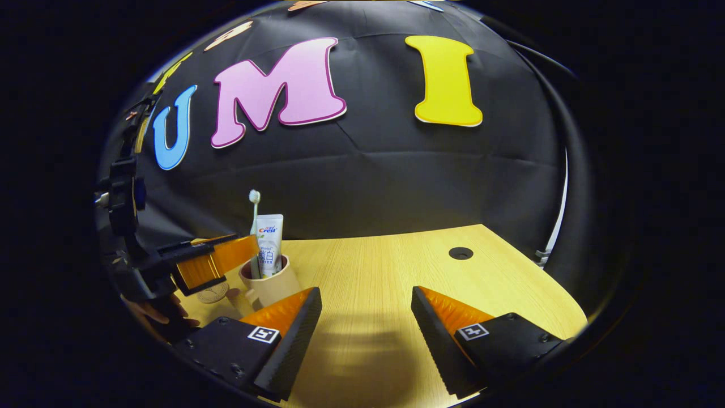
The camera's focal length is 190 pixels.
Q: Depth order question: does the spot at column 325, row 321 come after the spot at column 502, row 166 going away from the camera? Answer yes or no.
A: No.
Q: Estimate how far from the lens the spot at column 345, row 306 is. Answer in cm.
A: 24.7 cm.
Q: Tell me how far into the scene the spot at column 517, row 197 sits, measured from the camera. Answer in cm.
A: 39.7 cm.
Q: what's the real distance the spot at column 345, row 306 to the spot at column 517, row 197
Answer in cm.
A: 54.6 cm.
